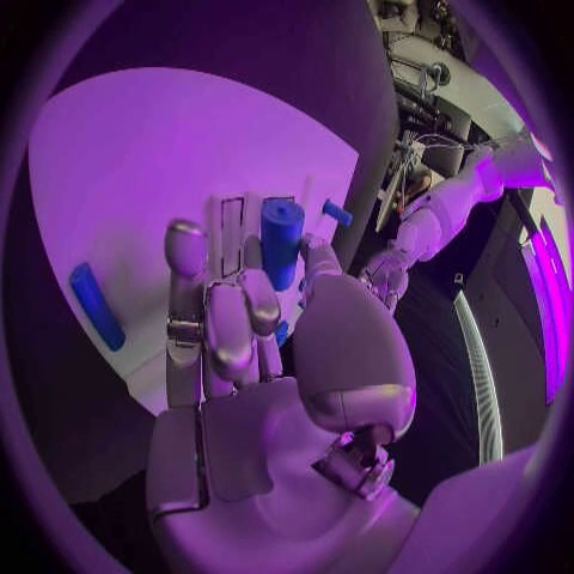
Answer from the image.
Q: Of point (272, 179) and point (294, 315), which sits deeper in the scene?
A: Point (294, 315).
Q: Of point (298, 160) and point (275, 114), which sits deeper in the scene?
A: Point (298, 160).
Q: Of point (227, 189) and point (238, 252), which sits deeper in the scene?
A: Point (238, 252).
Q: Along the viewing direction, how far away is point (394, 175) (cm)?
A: ~120.1cm.
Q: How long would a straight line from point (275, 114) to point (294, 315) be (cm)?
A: ~31.7cm.
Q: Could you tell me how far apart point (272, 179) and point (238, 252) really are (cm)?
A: ~6.4cm.
